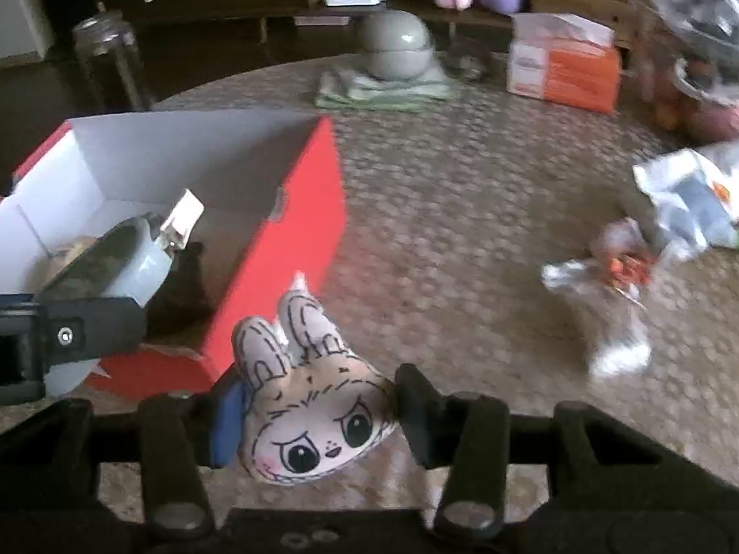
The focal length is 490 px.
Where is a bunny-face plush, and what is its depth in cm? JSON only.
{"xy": [311, 403], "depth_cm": 11.8}
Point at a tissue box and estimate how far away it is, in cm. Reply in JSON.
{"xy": [561, 65], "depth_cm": 48.2}
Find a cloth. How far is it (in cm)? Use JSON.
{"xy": [383, 92], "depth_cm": 55.7}
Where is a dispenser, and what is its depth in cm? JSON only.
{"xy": [119, 257], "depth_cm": 16.1}
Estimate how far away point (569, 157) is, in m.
0.452
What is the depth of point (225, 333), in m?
0.241
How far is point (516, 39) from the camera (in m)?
0.502
